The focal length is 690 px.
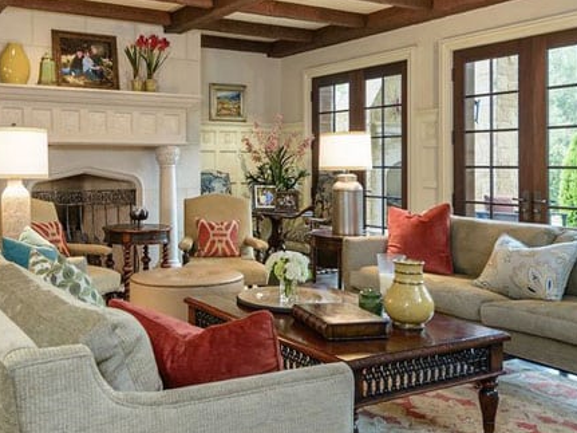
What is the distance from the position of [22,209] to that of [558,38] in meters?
3.97

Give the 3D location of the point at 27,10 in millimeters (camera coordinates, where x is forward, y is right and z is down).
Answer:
(5895, -2284, -1804)

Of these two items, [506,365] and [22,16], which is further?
[22,16]

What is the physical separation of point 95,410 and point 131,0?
17.4ft

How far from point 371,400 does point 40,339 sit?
1.31 metres

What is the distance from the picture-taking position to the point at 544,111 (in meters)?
5.25

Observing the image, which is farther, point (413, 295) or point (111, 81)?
point (111, 81)

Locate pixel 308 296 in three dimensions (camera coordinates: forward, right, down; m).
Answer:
(3.35, 0.09, 0.38)

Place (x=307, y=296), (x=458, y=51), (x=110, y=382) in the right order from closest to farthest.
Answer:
(x=110, y=382)
(x=307, y=296)
(x=458, y=51)

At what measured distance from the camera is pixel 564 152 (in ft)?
16.9

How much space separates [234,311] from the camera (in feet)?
10.7

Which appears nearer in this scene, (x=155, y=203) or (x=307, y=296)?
(x=307, y=296)

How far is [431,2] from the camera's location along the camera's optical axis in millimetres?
5936

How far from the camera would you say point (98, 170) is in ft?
21.2

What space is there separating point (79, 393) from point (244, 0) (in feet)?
14.9

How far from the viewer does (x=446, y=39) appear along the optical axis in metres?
5.92

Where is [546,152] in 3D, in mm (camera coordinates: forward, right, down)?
(5234, 1944, -489)

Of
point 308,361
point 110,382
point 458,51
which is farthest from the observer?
point 458,51

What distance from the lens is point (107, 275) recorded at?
4.57 m

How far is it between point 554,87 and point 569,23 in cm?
48

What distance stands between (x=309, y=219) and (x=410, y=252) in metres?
2.86

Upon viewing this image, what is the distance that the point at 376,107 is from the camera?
6.80 m

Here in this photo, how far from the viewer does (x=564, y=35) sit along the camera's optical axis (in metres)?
5.09
